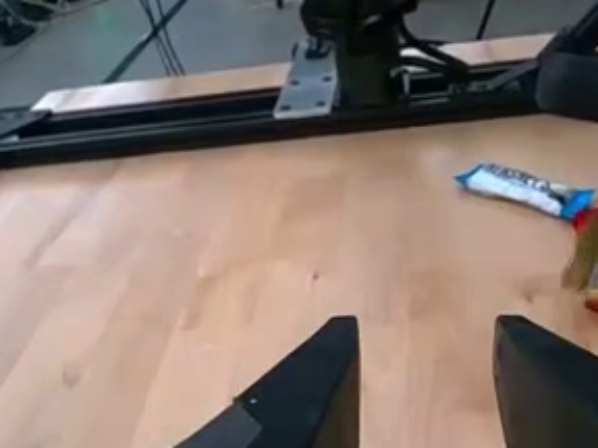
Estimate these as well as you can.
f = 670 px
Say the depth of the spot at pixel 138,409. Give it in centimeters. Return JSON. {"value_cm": 36.3}
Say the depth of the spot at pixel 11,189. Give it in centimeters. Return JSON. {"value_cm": 61.6}
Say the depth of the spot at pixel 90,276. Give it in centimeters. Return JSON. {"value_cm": 47.7}
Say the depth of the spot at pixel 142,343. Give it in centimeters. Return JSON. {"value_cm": 40.9}
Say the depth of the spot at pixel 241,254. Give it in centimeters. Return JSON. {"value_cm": 46.4}
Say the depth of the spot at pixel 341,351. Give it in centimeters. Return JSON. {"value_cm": 9.0}
